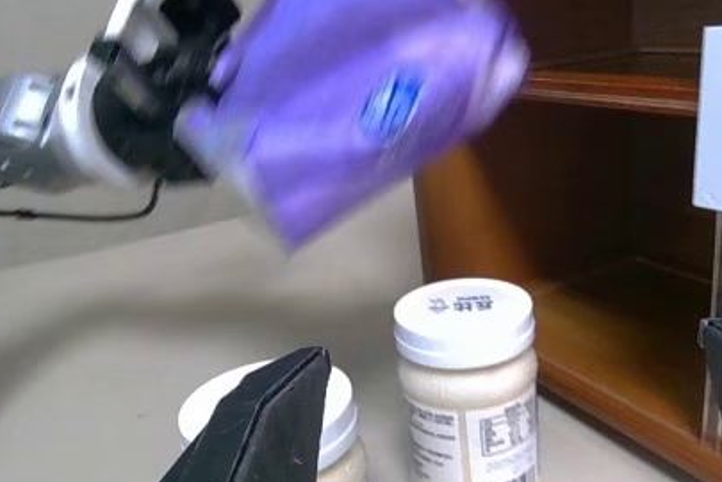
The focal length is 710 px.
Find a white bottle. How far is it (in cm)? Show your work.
Location: (466, 332)
Edges: (410, 409), (535, 400)
Span in the image = sqrt((535 - 410)^2 + (409 - 400)^2) = 125 px
True span: about 4.7 cm
Depth = focal length * true span / span in the image = 710 * 4.7 / 125 = 26.7 cm
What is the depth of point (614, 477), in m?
0.304
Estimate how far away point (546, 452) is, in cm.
32.3
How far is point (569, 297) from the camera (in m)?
0.439
